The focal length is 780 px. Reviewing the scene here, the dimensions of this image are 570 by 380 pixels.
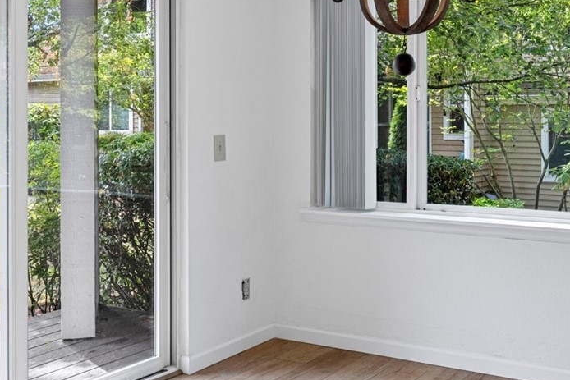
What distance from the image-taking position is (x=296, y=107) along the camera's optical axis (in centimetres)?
468

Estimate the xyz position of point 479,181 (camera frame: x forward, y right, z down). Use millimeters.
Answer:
(4257, 1076, -48)

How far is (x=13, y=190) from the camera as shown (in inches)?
131

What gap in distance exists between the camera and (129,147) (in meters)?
3.98

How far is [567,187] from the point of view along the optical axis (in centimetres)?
397

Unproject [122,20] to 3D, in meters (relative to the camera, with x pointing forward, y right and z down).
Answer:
(3.89, -0.80, -0.85)

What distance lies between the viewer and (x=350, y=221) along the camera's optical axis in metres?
4.50

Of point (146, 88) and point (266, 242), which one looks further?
point (266, 242)

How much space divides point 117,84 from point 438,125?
1761 millimetres

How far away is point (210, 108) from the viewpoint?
4294 mm

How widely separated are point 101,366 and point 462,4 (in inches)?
104

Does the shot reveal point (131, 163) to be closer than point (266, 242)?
Yes

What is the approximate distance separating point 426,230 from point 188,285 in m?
1.32

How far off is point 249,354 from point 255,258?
0.55 metres

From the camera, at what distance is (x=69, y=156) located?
365 cm

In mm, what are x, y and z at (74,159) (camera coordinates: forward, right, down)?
(3674, -969, -147)

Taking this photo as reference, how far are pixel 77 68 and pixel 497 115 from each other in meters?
2.16

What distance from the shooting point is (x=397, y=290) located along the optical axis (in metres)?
4.40

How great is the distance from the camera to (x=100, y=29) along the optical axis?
377 centimetres

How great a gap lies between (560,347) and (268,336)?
1.75m
